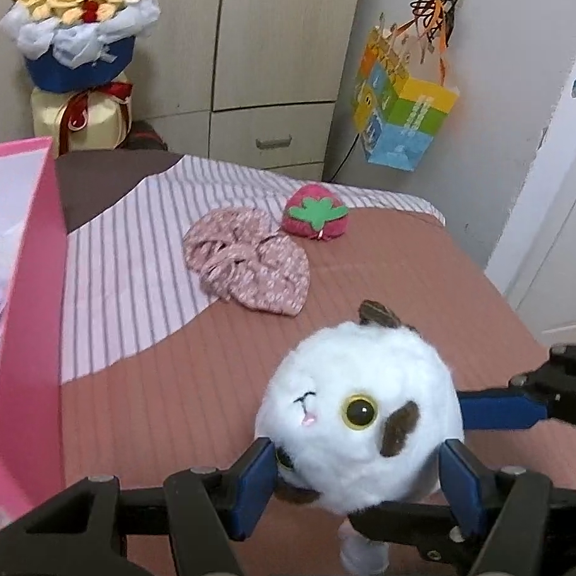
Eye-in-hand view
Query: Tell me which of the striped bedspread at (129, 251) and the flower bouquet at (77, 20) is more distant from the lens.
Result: The flower bouquet
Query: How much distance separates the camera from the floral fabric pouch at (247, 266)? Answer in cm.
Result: Approximately 36.6 centimeters
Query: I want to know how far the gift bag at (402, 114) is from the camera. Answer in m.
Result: Approximately 0.759 meters
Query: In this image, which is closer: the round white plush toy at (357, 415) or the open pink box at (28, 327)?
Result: The round white plush toy
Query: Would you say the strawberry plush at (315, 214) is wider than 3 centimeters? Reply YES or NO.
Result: YES
